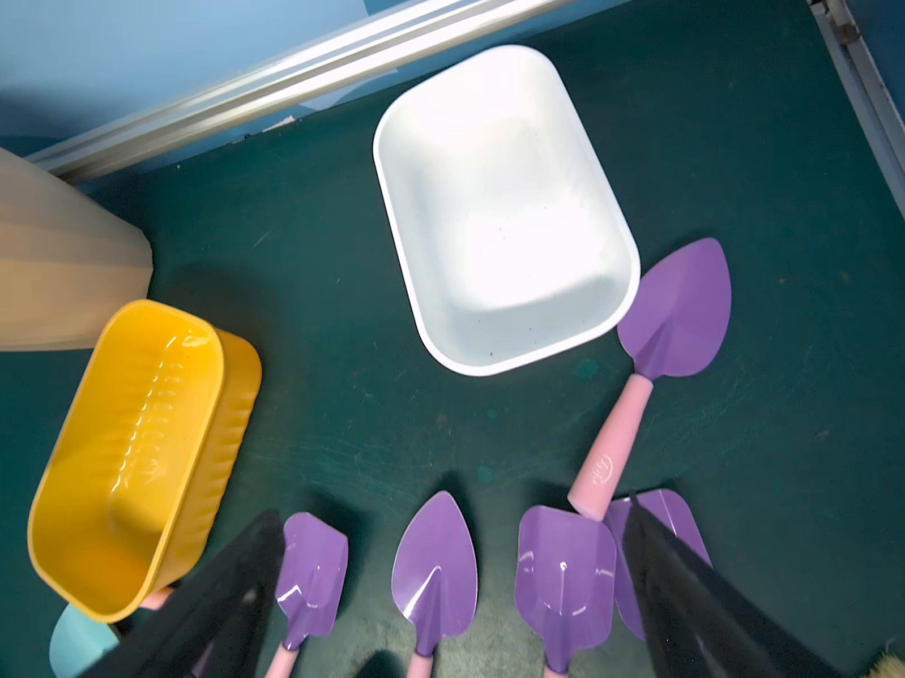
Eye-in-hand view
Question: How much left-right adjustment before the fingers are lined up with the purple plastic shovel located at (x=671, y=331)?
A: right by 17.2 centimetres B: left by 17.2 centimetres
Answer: A

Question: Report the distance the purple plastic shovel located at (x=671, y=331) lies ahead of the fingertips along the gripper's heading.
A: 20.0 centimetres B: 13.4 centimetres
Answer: A

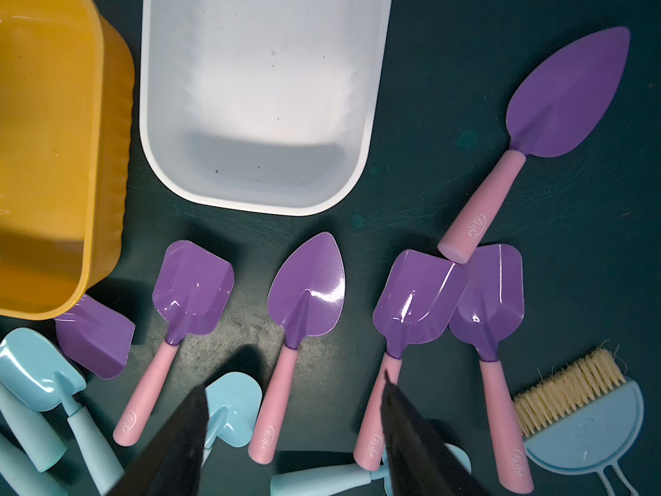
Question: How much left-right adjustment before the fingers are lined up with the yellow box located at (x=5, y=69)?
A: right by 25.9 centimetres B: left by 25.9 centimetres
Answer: B

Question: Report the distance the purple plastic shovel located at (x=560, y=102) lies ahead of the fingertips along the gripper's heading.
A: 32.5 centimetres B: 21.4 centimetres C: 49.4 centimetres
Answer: B

